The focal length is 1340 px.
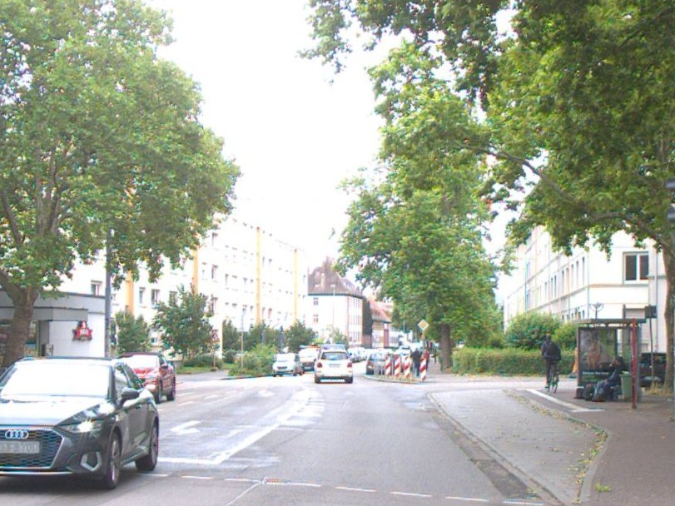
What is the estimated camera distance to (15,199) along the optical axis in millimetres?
62484

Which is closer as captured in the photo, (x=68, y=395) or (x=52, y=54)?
(x=68, y=395)

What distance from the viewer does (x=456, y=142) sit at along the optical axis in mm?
36675

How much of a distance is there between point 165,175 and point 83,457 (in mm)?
37508

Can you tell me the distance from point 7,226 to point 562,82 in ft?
132

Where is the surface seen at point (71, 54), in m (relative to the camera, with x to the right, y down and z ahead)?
(-10.07, -7.13, 51.09)

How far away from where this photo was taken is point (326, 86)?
27.2 m

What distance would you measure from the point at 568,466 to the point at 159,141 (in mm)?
32864

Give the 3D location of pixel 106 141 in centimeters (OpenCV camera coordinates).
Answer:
(-890, -410, 5198)

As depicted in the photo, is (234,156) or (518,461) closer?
(518,461)

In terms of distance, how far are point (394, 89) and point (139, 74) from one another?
62.8 feet

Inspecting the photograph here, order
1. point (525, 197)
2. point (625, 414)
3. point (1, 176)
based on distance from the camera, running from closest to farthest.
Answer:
1. point (625, 414)
2. point (525, 197)
3. point (1, 176)

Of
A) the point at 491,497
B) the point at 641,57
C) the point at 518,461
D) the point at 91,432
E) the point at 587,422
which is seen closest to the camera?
the point at 91,432

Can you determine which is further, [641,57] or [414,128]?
[414,128]

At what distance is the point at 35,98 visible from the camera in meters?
54.4

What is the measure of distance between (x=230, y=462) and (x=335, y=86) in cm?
978

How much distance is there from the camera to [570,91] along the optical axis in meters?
29.6

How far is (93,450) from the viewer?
14.5 metres

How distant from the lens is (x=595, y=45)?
30.9 meters

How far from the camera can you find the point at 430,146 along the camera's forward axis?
3674cm

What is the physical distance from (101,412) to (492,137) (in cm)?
2375

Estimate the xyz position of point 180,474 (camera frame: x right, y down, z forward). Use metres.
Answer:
(-2.08, 2.79, 17.58)

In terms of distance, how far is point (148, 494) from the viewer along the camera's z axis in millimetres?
14971
